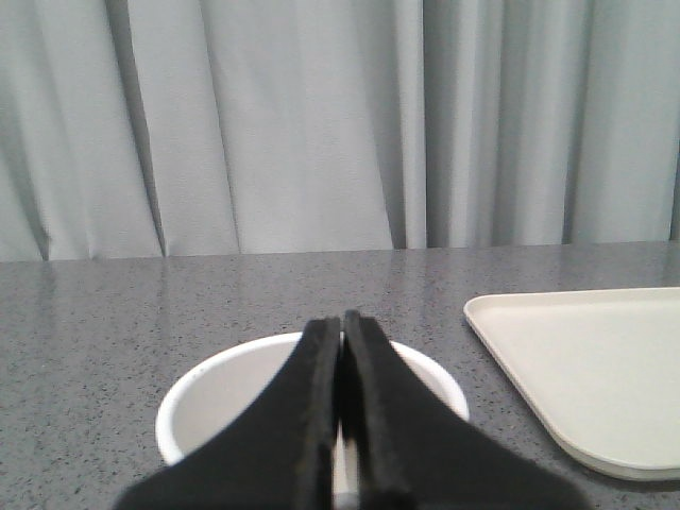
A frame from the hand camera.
Query: When you look at this picture and think about how far things are from the camera, which would you say is nearer, point (425, 105) or point (621, 400)?
Result: Point (621, 400)
Query: How long would a straight line from point (38, 125) to point (208, 329) be? Say it as you would aloud.
Result: Three hundred forty-six millimetres
Query: Find the distance between point (208, 329) and the camera. Say it as you would aloud.
Result: Four hundred twenty-nine millimetres
Query: Point (623, 366) — depth? Say it as you would aloud.
Result: Three hundred fifty millimetres
Query: Need depth of point (664, 429) from the camera. Say it as you would aloud.
Result: Two hundred eighty-three millimetres
Query: Depth reading at point (251, 133)? Say it as you would aloud.
Result: Six hundred twenty millimetres
Query: Find the distance between point (38, 125) and the camera. Say it as you would aloud.
Result: Five hundred ninety-one millimetres
